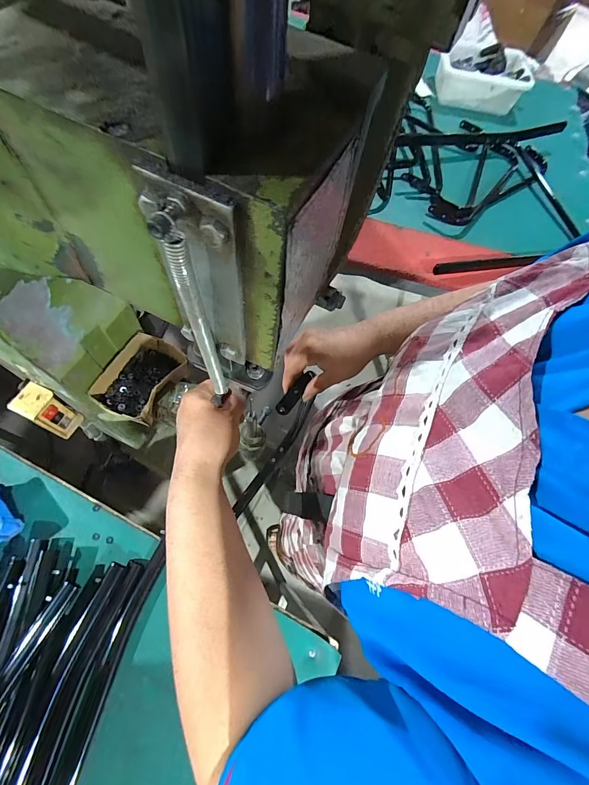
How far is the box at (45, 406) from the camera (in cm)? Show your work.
Edge pixels: (17, 393), (80, 427)
Physical size: about 11.8 cm
Size in the image = sqrt((80 - 17)^2 + (427 - 393)^2) = 72 px
Focal length: about 340 px
Distance from the camera = focal length * physical size / size in the image = 340 * 11.8 / 72 = 55.7 cm
